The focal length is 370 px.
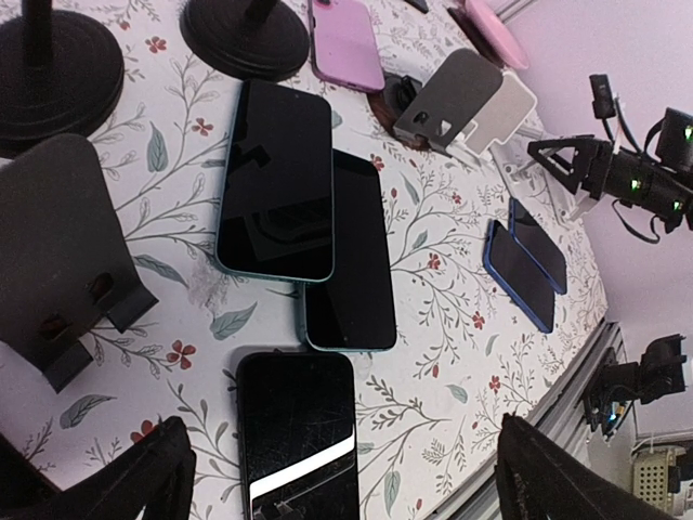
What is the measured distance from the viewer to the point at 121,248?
0.450ft

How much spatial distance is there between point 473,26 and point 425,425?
2.254 feet

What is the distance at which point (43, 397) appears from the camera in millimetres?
124

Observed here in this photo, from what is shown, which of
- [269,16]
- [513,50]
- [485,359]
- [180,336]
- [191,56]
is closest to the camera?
[180,336]

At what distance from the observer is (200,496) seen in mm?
152

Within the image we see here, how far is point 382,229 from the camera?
0.881ft

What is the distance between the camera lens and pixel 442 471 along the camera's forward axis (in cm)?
24.5

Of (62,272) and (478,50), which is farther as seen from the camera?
(478,50)

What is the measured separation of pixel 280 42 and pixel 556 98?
671 mm

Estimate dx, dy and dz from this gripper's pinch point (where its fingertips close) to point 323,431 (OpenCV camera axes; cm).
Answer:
(-1.2, 4.9, 10.0)

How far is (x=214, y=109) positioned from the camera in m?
0.225

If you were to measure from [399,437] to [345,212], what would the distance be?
6.30 inches

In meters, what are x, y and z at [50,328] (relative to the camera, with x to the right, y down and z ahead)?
(-0.124, 0.031, 0.120)

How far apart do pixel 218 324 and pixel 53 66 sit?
181 millimetres

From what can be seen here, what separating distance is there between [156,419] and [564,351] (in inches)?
18.51

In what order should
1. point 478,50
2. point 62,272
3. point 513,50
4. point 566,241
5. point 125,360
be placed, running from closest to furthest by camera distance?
point 62,272, point 125,360, point 566,241, point 478,50, point 513,50

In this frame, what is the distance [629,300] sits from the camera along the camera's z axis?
0.598 metres

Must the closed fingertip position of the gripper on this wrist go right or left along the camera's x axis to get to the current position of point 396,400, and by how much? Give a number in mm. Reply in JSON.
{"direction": "right", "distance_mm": 37}

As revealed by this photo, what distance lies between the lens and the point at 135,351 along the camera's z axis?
0.159 m

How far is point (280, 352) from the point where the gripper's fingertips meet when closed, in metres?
0.107

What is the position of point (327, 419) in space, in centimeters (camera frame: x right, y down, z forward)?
(-0.9, 9.4, 19.7)

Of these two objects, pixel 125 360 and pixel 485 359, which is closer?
pixel 125 360

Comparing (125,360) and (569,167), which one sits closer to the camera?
(125,360)

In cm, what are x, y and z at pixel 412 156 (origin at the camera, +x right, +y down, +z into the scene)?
(6.4, -9.2, 33.3)

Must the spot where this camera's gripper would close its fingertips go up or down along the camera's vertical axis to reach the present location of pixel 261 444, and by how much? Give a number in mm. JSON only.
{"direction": "down", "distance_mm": 47}

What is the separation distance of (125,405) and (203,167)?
142 mm

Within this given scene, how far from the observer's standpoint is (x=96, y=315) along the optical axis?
0.147 meters
